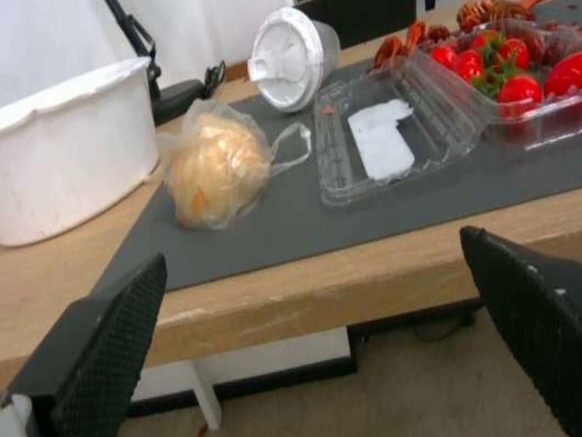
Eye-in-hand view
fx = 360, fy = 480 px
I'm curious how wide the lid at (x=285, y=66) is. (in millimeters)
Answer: ~87 mm
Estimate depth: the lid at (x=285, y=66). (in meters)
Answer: ~0.412 m
